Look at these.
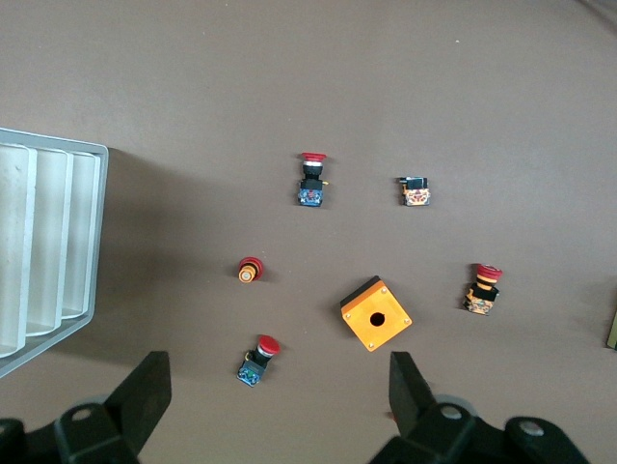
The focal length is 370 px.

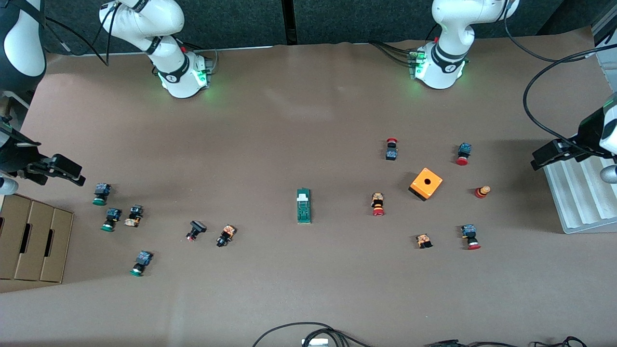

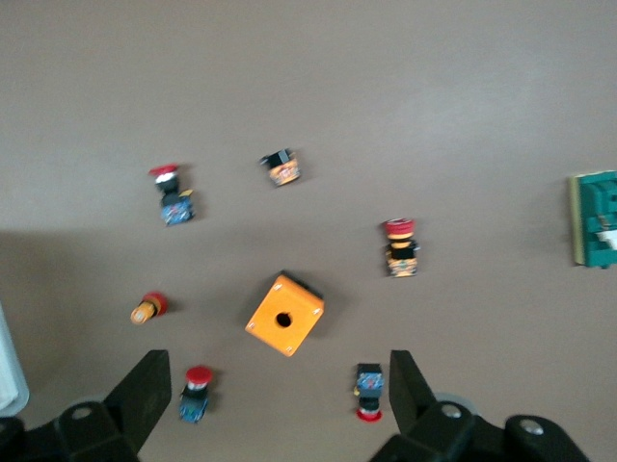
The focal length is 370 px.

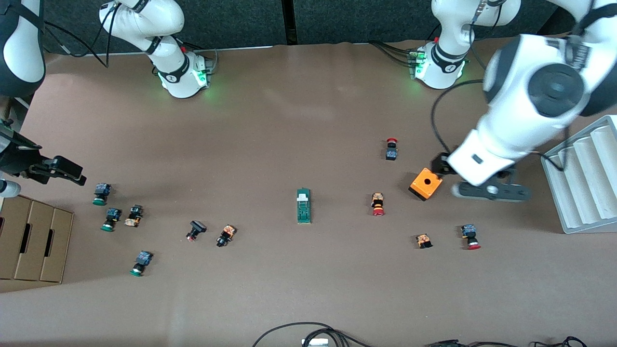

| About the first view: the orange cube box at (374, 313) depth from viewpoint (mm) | 546 |
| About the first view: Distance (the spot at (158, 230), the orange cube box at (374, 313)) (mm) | 359 |
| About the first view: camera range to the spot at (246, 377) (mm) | 596 |
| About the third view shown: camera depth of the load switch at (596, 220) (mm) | 466 |
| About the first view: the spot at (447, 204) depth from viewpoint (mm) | 581 |
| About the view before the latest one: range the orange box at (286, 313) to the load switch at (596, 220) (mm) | 411 |
